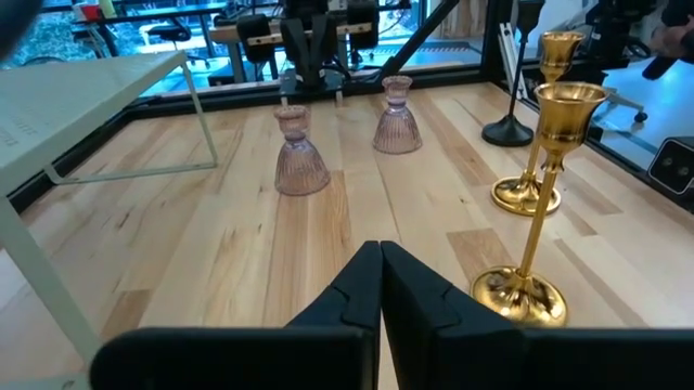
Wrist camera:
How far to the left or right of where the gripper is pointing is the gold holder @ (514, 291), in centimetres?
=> right 11.3 cm
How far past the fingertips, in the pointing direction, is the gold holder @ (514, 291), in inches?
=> 4.9 in
